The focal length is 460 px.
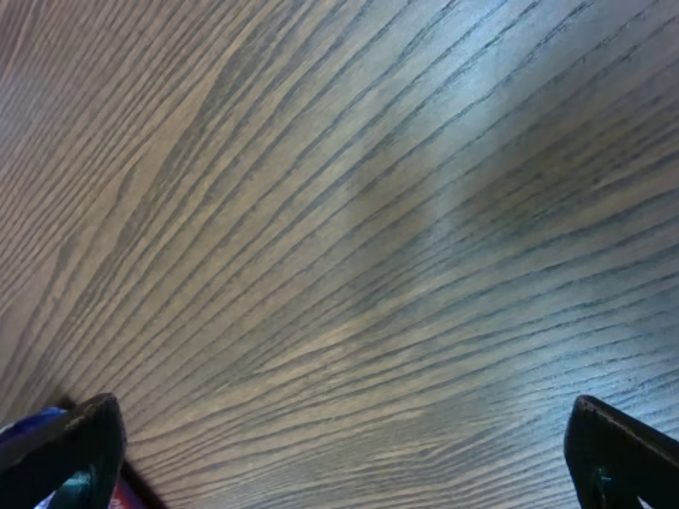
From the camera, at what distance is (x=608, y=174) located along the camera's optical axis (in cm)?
15.0

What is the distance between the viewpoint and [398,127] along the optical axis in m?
0.17

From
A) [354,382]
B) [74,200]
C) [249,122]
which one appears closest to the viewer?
[249,122]

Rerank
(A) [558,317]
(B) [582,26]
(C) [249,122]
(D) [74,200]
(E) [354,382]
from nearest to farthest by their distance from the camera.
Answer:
(B) [582,26], (A) [558,317], (C) [249,122], (E) [354,382], (D) [74,200]

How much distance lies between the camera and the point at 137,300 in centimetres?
25.7

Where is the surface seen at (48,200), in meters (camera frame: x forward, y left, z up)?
(0.257, 0.163, 0.031)

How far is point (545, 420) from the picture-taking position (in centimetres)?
18.8

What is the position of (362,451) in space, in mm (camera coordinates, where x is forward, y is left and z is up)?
(232, -12, -100)

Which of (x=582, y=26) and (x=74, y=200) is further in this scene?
(x=74, y=200)

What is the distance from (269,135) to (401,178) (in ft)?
0.19

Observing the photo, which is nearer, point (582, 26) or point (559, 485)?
point (582, 26)

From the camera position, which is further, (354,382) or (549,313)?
(354,382)

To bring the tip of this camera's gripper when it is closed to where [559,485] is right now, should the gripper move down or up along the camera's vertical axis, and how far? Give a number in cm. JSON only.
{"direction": "down", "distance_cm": 6.5}

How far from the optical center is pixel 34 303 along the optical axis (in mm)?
297

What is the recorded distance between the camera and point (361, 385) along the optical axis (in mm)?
218

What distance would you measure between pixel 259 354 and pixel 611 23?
0.20 m

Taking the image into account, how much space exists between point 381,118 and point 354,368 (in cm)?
11.4

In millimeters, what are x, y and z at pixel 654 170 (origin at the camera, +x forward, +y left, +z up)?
(144, -101, 27)

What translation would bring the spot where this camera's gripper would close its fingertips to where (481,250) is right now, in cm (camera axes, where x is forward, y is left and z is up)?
(8.0, -5.4, 3.6)

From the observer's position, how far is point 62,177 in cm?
24.7

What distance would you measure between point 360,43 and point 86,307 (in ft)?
0.73

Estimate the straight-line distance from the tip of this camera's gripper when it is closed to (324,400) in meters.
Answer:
0.14

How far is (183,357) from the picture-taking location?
10.20 inches

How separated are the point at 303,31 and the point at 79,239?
17.6cm

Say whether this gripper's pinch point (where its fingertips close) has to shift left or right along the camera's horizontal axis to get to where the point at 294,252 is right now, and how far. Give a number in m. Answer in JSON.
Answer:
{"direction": "left", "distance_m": 0.020}

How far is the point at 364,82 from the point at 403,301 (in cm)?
8.9

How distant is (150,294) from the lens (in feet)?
0.83
